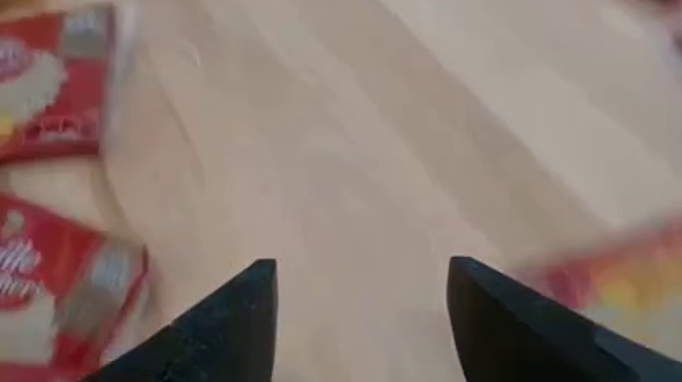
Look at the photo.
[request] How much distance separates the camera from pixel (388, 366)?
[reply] 20.7 centimetres.
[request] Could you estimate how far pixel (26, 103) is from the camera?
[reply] 27.8 centimetres.
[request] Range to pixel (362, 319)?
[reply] 21.7 centimetres.
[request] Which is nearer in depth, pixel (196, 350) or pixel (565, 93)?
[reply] Pixel (196, 350).
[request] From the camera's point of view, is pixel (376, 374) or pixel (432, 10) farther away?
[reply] Pixel (432, 10).
